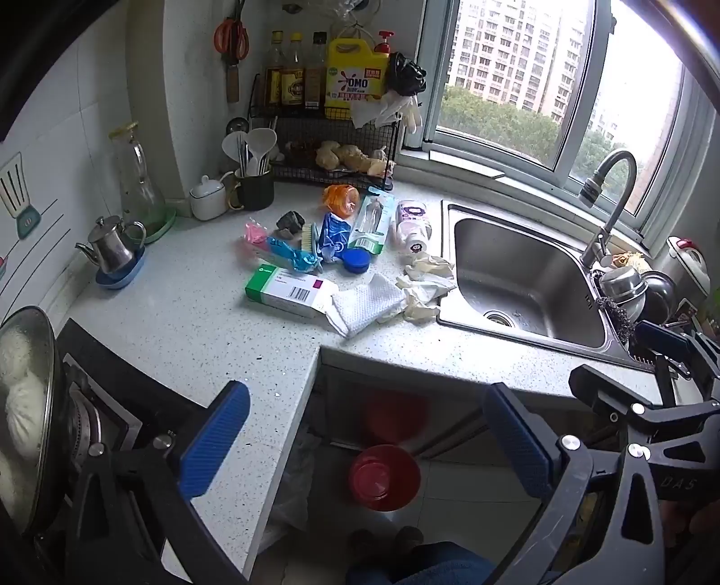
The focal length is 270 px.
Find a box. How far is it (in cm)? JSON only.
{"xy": [298, 293], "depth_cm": 37.3}
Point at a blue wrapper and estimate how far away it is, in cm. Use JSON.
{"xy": [336, 230], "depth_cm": 44.3}
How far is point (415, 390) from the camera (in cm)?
38.3
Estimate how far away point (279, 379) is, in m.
0.313
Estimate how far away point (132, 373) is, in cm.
27.1
